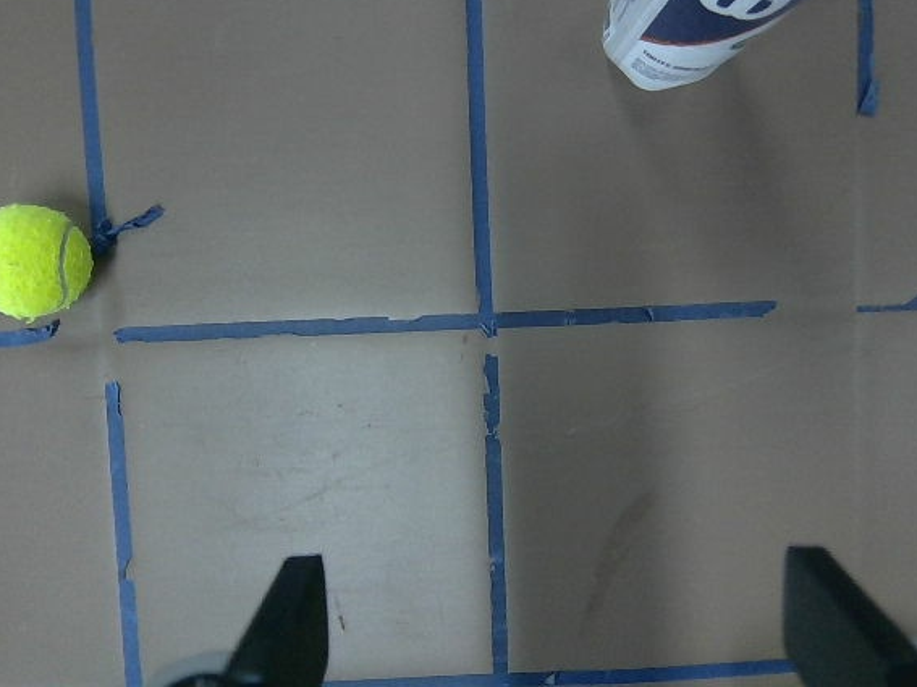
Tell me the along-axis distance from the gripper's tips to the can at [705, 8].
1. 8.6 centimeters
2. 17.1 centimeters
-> 2. 17.1 centimeters
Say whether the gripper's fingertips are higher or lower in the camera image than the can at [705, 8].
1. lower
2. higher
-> 1. lower
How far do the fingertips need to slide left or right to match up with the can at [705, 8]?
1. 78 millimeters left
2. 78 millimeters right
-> 2. 78 millimeters right
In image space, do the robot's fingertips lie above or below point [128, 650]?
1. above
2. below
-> 1. above
